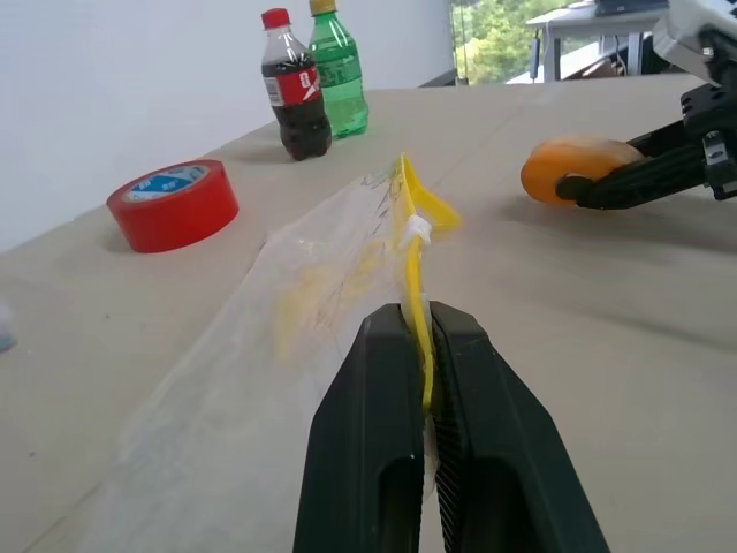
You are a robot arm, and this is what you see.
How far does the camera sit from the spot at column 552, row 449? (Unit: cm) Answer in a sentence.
From where the picture was taken, the spot at column 552, row 449 is about 6.1cm away.

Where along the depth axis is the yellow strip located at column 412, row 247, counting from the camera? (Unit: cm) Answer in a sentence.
The estimated depth of the yellow strip located at column 412, row 247 from the camera is 9.4cm.

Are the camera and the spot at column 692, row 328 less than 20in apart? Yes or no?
Yes.

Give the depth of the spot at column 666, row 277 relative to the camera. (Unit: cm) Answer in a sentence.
From the viewpoint of this photo, the spot at column 666, row 277 is 24.0cm away.

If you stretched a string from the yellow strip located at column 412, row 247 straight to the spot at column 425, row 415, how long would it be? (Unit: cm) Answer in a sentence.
The straight-line distance between the yellow strip located at column 412, row 247 and the spot at column 425, row 415 is 3.5cm.

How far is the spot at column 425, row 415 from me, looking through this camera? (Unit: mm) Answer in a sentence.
The spot at column 425, row 415 lies at roughly 74mm from the camera.

